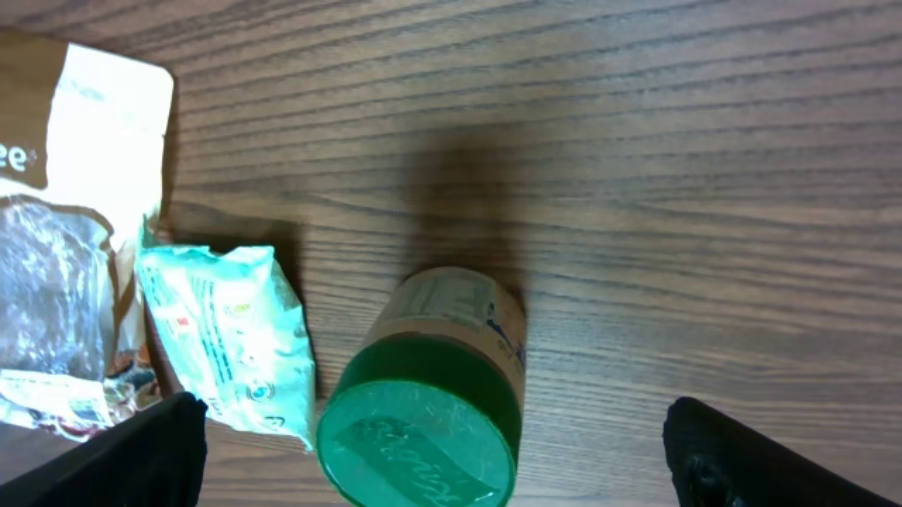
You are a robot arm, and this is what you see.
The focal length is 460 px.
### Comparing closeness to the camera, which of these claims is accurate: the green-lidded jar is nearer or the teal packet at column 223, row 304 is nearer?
the green-lidded jar is nearer

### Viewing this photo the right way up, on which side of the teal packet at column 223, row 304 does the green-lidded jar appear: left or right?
right

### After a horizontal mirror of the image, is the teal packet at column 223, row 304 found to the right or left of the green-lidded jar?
right

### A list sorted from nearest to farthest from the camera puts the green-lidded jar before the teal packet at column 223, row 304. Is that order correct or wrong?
correct

